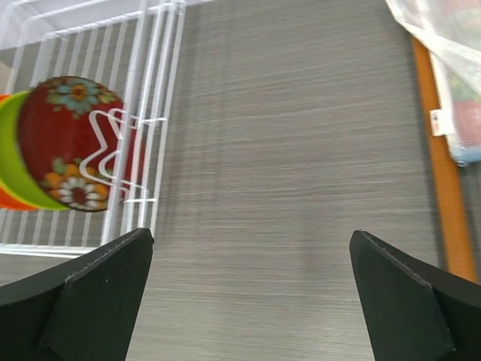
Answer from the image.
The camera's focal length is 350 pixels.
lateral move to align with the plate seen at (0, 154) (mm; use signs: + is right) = -282
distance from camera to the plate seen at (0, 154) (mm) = 380
